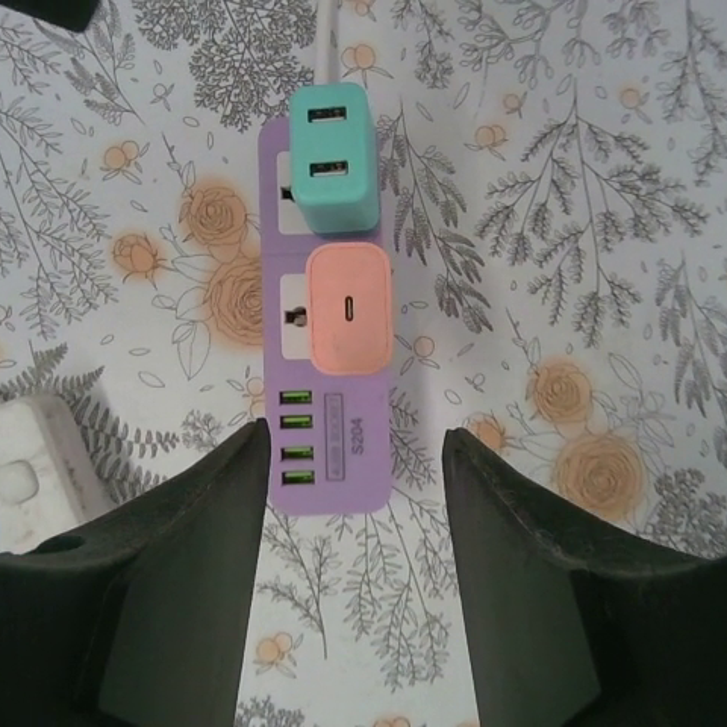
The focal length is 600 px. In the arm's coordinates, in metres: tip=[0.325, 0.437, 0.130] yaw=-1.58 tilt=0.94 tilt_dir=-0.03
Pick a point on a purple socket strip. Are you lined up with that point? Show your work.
Purple socket strip: pixel (329, 455)
Where the gripper would land if lowered vertically: (351, 426)
Gap right in the picture: about -0.009 m
Gap up in the picture: about -0.011 m
Picture right, in the arm's axes = (cos(yaw), sin(yaw)) = (cos(-1.58), sin(-1.58)) = (-0.009, -1.000)
Picture up, in the arm's axes = (-sin(yaw), cos(yaw)) = (1.000, -0.009)
Move = gap right * picture right + gap up * picture up = -0.009 * (-0.009, -1.000) + (-0.011) * (1.000, -0.009) = (-0.011, 0.009) m
Goal = tip + move = (0.325, 0.437) + (-0.011, 0.009) = (0.314, 0.446) m
Distance to move = sqrt((-0.011)^2 + 0.009^2) = 0.014 m
Lined up (within 0.02 m)? 0.014 < 0.02, so yes
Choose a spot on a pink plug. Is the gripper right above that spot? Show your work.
Pink plug: pixel (350, 312)
Where the gripper would land if lowered vertically: (351, 426)
Gap right in the picture: about -0.001 m
Gap up in the picture: about 0.038 m
Picture right, in the arm's axes = (cos(yaw), sin(yaw)) = (cos(-1.58), sin(-1.58)) = (-0.009, -1.000)
Picture up, in the arm's axes = (-sin(yaw), cos(yaw)) = (1.000, -0.009)
Move = gap right * picture right + gap up * picture up = -0.001 * (-0.009, -1.000) + 0.038 * (1.000, -0.009) = (0.038, 0.001) m
Goal = tip + move = (0.325, 0.437) + (0.038, 0.001) = (0.363, 0.438) m
Distance to move = sqrt(0.038^2 + 0.001^2) = 0.038 m
Lined up (within 0.02 m)? 0.038 >= 0.02, so no
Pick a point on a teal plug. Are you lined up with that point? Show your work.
Teal plug: pixel (333, 156)
Where the gripper would land if lowered vertically: (351, 426)
Gap right in the picture: about -0.007 m
Gap up in the picture: about 0.088 m
Picture right, in the arm's axes = (cos(yaw), sin(yaw)) = (cos(-1.58), sin(-1.58)) = (-0.009, -1.000)
Picture up, in the arm's axes = (-sin(yaw), cos(yaw)) = (1.000, -0.009)
Move = gap right * picture right + gap up * picture up = -0.007 * (-0.009, -1.000) + 0.088 * (1.000, -0.009) = (0.088, 0.006) m
Goal = tip + move = (0.325, 0.437) + (0.088, 0.006) = (0.413, 0.443) m
Distance to move = sqrt(0.088^2 + 0.006^2) = 0.088 m
Lined up (within 0.02 m)? 0.088 >= 0.02, so no
